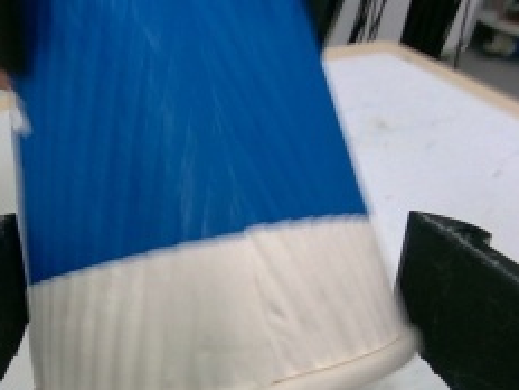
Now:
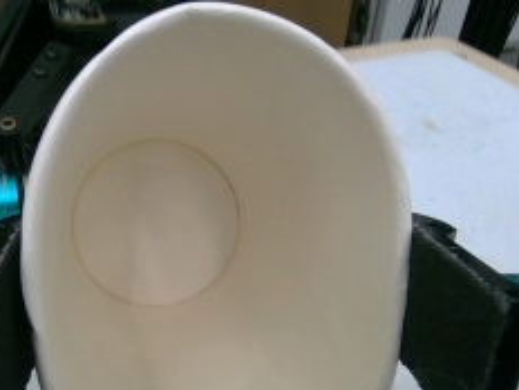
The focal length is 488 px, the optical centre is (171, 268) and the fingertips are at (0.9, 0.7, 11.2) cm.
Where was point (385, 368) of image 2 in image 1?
[401, 362]
